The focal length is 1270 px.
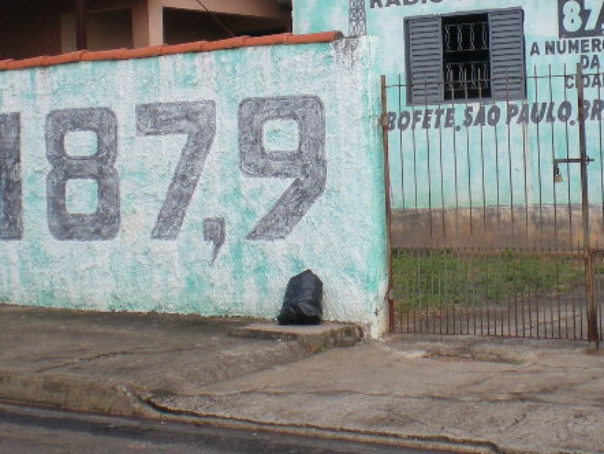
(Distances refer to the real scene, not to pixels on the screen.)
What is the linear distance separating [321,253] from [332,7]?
710 centimetres

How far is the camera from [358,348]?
9.19 metres

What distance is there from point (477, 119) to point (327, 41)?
221 inches

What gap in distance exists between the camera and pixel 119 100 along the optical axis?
10726 mm

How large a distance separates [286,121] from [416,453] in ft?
12.4

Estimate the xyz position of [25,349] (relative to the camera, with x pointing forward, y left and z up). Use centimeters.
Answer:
(941, 197, -86)

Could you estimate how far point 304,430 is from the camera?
7.16 m

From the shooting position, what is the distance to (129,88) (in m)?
10.7

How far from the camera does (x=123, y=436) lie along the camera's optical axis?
720cm

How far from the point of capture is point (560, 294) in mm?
11159

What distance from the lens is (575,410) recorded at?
22.7 ft

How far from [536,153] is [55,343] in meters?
6.98

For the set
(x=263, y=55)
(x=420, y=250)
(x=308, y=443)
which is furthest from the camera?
(x=420, y=250)

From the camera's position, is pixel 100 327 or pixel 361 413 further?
pixel 100 327

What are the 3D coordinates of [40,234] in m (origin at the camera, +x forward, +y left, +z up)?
(11.31, 2.26, -0.05)

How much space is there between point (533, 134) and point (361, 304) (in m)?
5.78

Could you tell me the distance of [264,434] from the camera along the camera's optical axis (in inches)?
283

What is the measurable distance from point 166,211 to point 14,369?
226 centimetres

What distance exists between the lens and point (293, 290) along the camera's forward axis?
944cm

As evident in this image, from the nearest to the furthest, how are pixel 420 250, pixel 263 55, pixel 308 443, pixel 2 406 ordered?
1. pixel 308 443
2. pixel 2 406
3. pixel 263 55
4. pixel 420 250

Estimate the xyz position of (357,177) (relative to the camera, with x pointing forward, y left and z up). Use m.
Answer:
(9.32, -0.41, 0.37)

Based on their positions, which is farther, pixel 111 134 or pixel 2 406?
pixel 111 134
